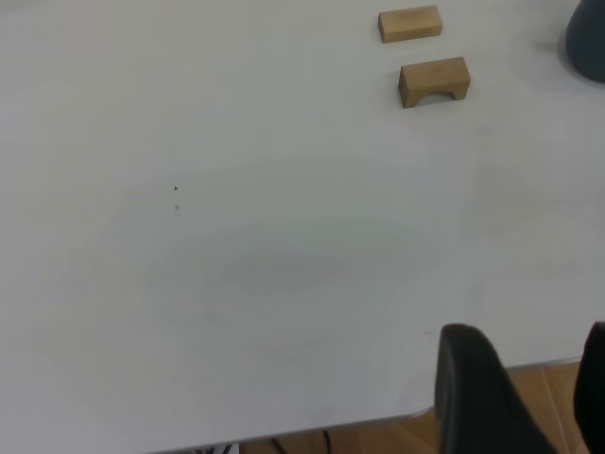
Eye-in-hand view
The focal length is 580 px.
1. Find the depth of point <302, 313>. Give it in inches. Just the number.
19.3
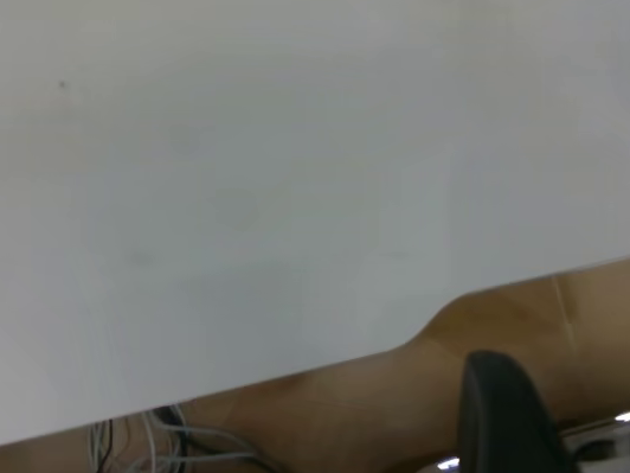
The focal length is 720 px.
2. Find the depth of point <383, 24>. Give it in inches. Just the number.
20.7
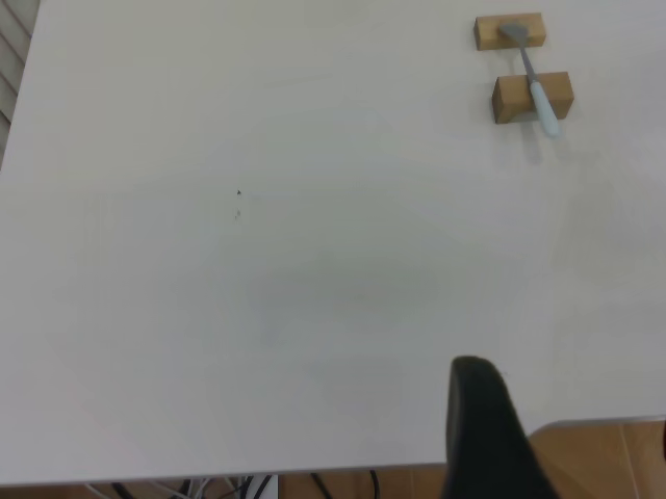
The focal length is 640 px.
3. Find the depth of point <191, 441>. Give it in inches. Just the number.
18.3
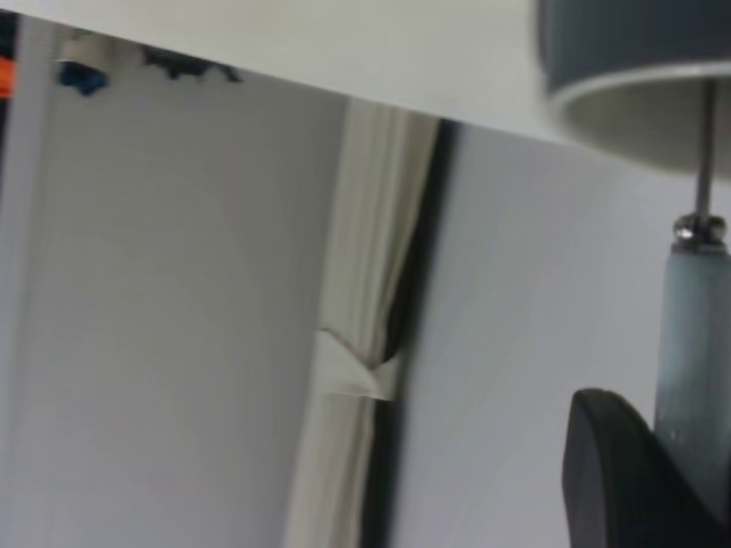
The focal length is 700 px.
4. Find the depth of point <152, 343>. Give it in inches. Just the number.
53.3
